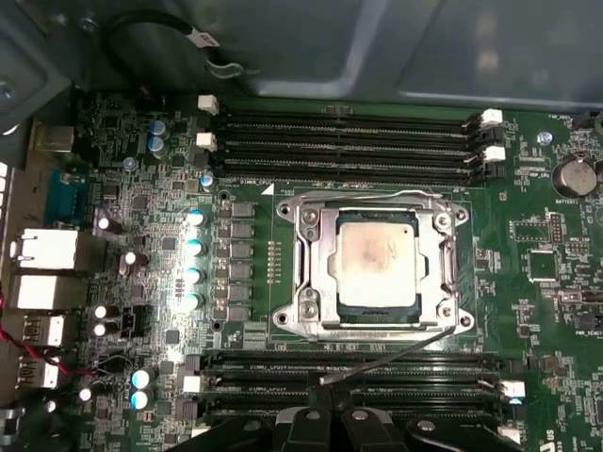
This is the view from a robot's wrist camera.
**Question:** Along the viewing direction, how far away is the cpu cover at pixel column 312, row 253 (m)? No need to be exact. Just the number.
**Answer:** 0.19

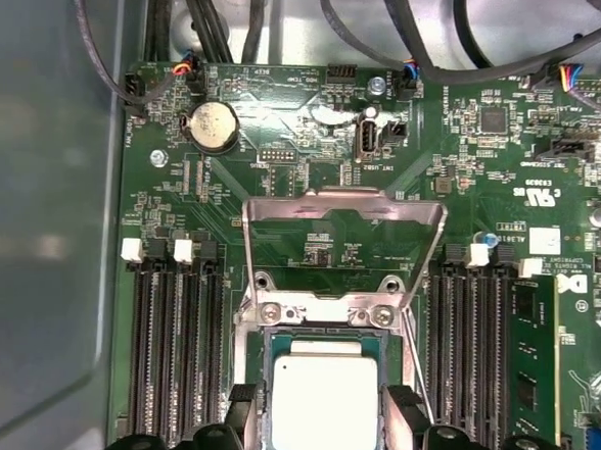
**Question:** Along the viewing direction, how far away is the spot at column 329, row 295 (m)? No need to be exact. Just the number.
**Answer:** 0.17

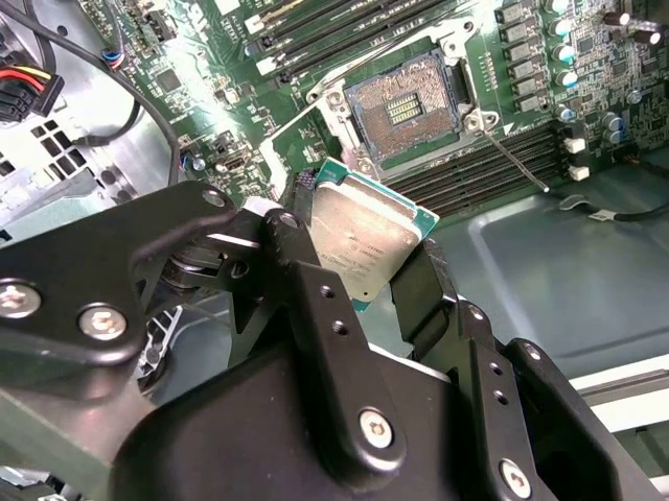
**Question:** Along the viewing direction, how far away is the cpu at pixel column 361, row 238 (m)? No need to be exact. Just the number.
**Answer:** 0.15

